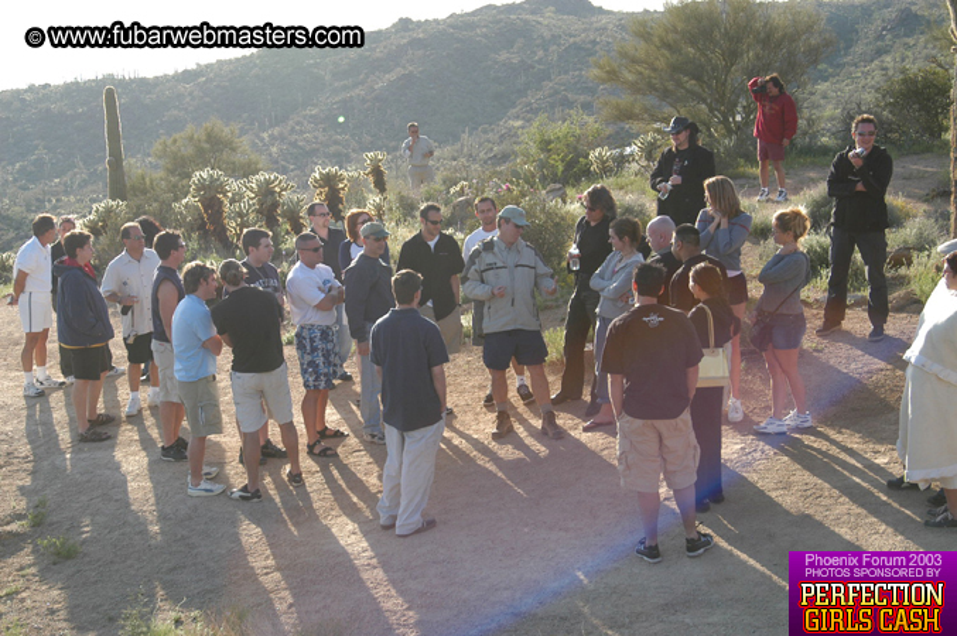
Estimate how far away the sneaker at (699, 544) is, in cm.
930.0
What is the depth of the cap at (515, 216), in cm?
1165.0
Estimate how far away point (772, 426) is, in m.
11.350
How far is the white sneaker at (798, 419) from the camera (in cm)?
1135.0
